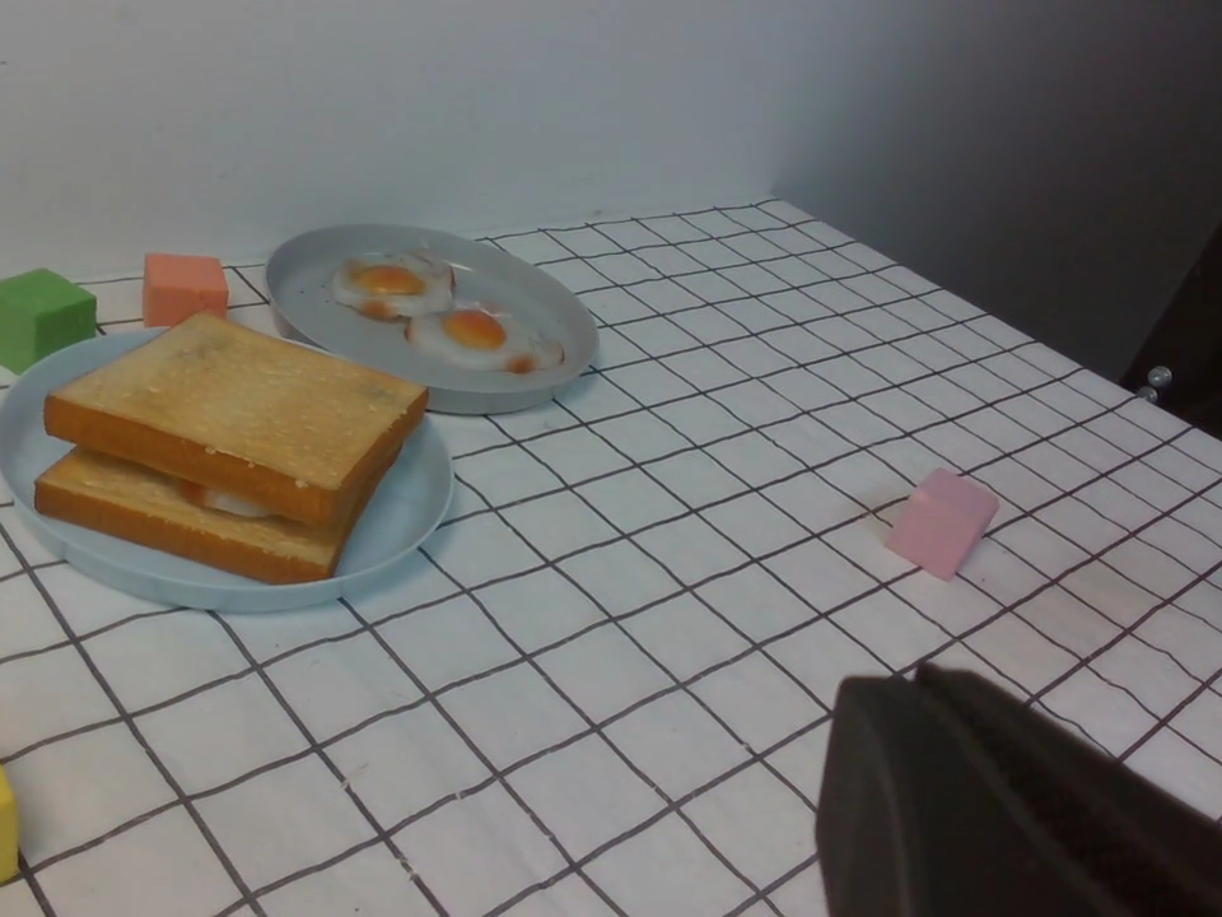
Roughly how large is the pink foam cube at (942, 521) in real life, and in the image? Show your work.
True size ≈ 4.7 cm
Edges: (917, 563), (968, 479)
Apparent size = √((968 - 917)² + (563 - 479)²) = 98 px
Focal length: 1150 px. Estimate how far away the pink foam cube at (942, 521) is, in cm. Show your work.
Depth = focal length · true size / apparent size = 1150 · 4.7 / 98 = 55.2 cm
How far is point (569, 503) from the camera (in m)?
0.54
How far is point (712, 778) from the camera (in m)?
0.41
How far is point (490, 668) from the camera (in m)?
0.43
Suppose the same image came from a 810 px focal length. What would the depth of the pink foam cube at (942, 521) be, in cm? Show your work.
Depth = focal length · true size / apparent size = 810 · 4.7 / 98 = 38.8 cm
